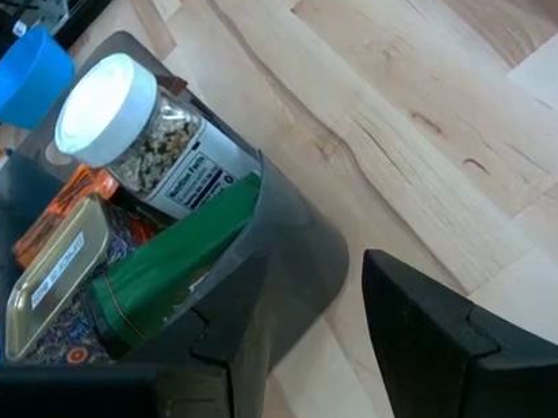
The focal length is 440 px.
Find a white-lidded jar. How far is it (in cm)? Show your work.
Pixel: (110, 102)
Edges: (121, 183), (185, 104)
Size in pixels = √((185 − 121)² + (183 − 104)²) = 102 px
Real size ≈ 4.0 cm
Depth = focal length × real size / size in pixels = 440 × 4.0 / 102 = 17.3 cm
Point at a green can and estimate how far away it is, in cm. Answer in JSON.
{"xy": [171, 264], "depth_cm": 15.4}
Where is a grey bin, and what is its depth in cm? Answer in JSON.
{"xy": [299, 252], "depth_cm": 16.6}
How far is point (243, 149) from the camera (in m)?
0.199
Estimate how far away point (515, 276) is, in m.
0.163
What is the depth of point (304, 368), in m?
0.194
